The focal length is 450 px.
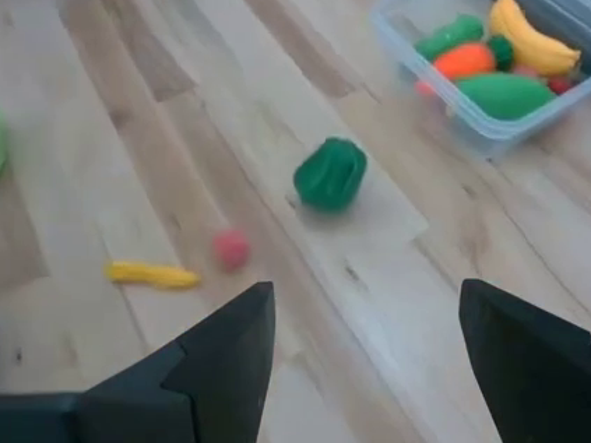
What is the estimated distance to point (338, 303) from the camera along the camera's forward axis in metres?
0.32

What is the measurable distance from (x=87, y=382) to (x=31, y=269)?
0.10 m

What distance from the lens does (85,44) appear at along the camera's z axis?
1.536ft

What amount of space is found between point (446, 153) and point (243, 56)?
217 mm

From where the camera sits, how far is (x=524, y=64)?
385mm

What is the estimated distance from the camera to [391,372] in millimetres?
295

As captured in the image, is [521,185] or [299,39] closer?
[521,185]

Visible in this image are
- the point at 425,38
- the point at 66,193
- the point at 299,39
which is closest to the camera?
the point at 66,193

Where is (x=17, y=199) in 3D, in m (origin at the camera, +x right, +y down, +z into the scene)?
(-0.224, -0.018, 0.381)

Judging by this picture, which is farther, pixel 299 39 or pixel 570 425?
pixel 299 39

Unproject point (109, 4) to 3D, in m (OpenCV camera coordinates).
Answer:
(-0.198, -0.232, 0.496)

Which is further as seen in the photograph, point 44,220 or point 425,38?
point 425,38

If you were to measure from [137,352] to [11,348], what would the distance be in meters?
0.09

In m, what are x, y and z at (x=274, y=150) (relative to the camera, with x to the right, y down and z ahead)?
(-0.017, -0.061, 0.388)

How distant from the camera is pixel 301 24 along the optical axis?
0.47 metres

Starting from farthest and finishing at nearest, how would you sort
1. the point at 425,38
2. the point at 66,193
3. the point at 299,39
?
the point at 299,39, the point at 425,38, the point at 66,193

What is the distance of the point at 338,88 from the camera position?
419 mm

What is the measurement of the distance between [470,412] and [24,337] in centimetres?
30.2

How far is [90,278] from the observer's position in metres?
0.34

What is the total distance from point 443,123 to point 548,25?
13.7 centimetres

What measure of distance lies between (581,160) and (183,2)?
42.4 cm

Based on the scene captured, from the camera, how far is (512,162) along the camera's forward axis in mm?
368

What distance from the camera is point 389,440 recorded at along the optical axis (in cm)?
27.6
